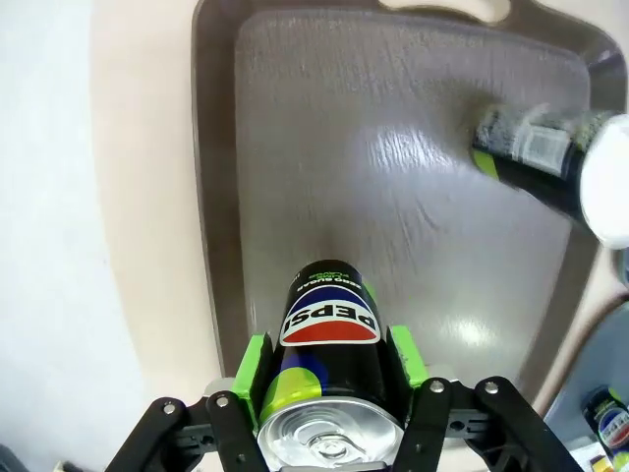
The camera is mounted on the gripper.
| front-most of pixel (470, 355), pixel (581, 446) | Pixel (470, 355). |
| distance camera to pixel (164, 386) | 30.3 cm. |
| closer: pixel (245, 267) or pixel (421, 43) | Pixel (421, 43). |
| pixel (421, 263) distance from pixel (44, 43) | 32.8 cm. |
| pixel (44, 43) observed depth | 18.1 cm. |
